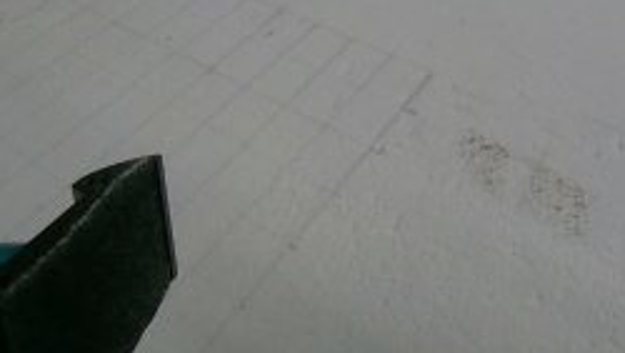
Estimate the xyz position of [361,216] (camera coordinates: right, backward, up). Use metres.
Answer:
(0.016, -0.179, -0.013)

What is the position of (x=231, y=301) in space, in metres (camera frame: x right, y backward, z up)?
(-0.023, -0.164, -0.037)

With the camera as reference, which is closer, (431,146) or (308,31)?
(431,146)

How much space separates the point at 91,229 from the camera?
0.073 metres

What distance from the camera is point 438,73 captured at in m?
0.218

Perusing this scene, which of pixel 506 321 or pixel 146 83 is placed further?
pixel 146 83

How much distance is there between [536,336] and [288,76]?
0.133 metres

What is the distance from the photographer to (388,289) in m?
0.163

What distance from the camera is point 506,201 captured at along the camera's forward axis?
178mm

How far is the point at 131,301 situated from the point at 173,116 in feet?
0.452

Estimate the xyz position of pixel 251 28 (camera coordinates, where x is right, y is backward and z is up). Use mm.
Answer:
(-27, -242, 65)

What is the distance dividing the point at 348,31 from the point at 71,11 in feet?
0.424

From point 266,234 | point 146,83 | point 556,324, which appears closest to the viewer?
point 556,324

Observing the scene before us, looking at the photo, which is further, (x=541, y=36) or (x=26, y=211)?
(x=541, y=36)

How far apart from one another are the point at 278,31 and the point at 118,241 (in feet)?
0.580

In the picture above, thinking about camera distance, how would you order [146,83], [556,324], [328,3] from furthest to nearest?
[328,3] → [146,83] → [556,324]

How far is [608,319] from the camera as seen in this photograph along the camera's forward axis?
0.151 meters

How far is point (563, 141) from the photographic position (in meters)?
0.192

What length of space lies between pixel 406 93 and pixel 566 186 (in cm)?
6.9

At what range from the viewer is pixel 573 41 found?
0.225m

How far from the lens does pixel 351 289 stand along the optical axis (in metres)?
0.164

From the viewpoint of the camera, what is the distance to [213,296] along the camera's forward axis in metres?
0.166

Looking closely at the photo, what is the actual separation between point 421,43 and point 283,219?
0.336 ft
